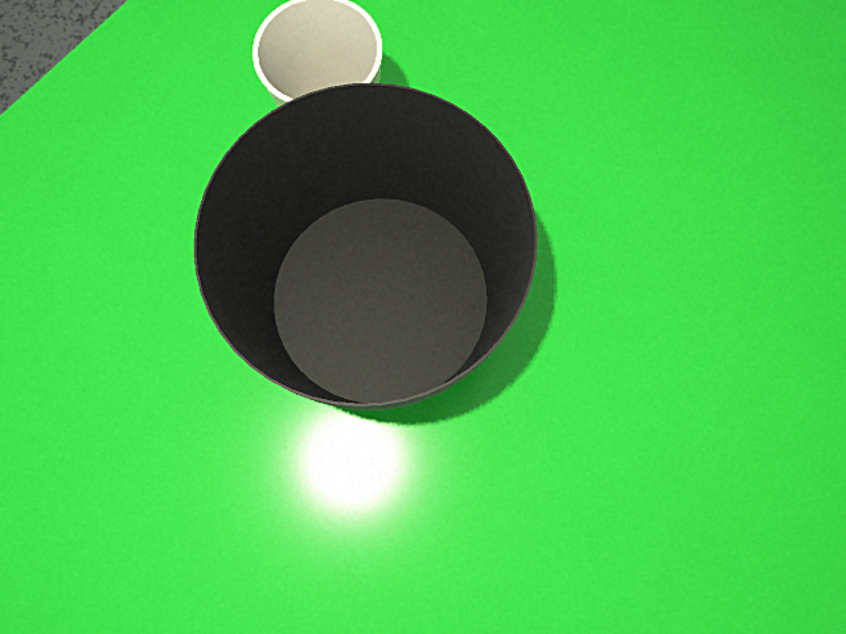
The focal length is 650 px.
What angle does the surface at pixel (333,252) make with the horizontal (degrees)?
0 degrees
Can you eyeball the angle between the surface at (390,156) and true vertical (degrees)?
7 degrees
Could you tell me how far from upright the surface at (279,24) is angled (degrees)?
8 degrees
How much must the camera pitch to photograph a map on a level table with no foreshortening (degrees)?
14 degrees
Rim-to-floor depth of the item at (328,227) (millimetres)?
118 mm
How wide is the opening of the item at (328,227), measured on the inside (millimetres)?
171 mm
